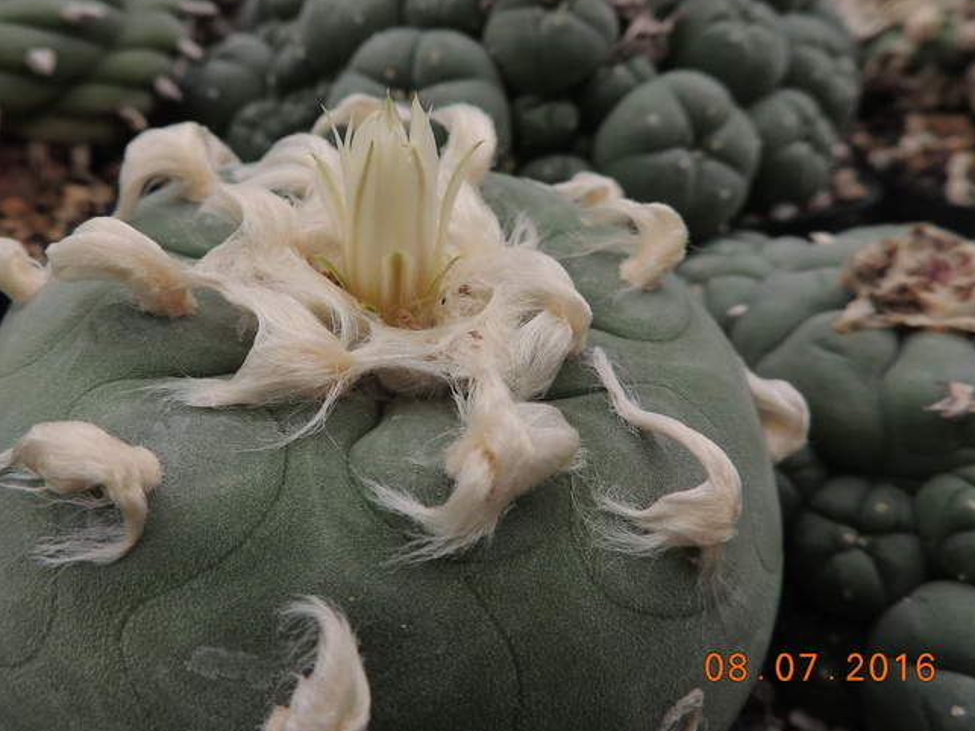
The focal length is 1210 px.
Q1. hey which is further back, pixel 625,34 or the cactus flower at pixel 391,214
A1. Pixel 625,34

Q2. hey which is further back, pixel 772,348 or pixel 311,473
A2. Pixel 772,348

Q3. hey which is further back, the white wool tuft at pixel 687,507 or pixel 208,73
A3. Pixel 208,73

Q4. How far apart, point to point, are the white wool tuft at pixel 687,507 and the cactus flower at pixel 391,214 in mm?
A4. Approx. 35 millimetres

